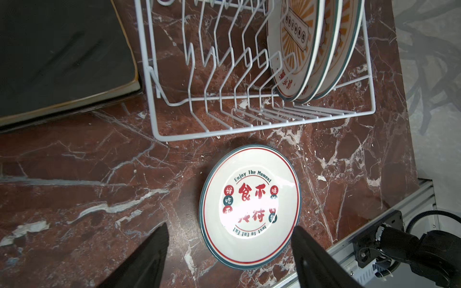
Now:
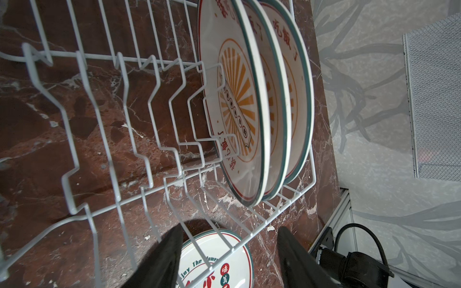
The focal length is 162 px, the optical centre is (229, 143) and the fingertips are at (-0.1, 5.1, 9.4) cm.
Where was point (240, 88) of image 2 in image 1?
[303, 3]
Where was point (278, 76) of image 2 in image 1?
out of view
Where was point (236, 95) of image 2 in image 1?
[299, 11]
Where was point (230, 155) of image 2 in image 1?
[285, 77]
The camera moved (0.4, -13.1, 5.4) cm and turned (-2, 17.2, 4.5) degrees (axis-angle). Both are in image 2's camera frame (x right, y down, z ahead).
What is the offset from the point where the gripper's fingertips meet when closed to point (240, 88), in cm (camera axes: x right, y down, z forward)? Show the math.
Match in image 1: (303, 3)
Lens distortion: small, but non-square pixels can throw off triangulation
Depth: about 14.7 cm
Right of the camera: about 0.9 cm
Down from the camera: about -4.6 cm
Offset = (right, down, depth) - fingertips = (0.9, -4.6, 14.7) - (-0.1, 5.1, 9.4) = (1.0, -9.7, 5.3) cm
Would the fingertips close on that exact spot? no
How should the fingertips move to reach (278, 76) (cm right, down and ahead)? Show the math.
Match in image 1: out of view, so can't triangulate
Depth: about 10.2 cm
Right of the camera: about 3.0 cm
Down from the camera: about -4.0 cm
Offset = (right, down, depth) - fingertips = (3.0, -4.0, 10.2) - (-0.1, 5.1, 9.4) = (3.1, -9.1, 0.8) cm
Would the fingertips close on that exact spot? no
